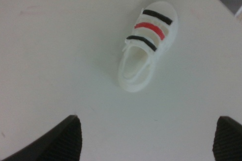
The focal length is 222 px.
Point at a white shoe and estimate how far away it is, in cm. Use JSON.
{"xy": [147, 46], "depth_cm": 26.1}
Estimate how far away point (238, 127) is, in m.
0.10
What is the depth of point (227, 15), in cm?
29.7
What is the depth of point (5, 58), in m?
0.36
